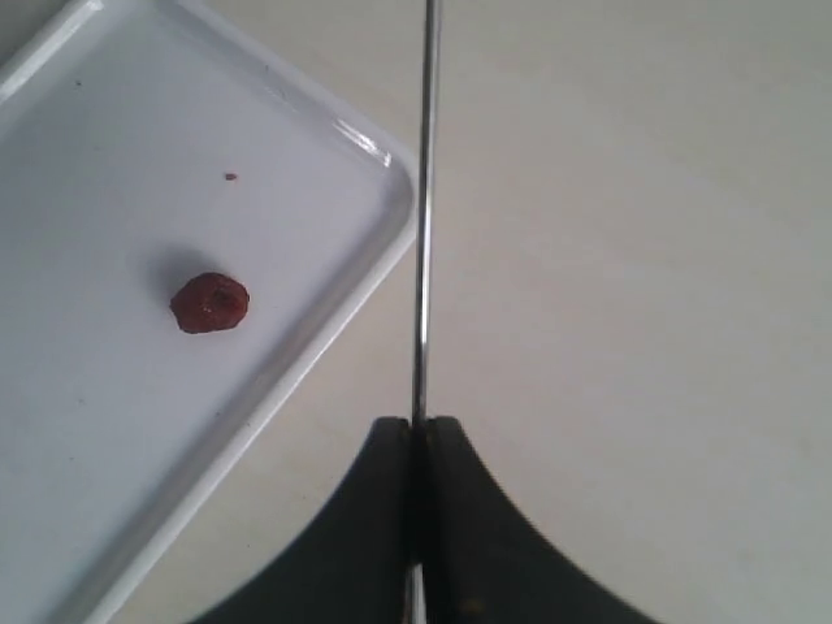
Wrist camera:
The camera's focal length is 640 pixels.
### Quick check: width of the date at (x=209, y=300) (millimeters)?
28 millimeters.

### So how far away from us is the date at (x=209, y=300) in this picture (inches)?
9.5 inches.

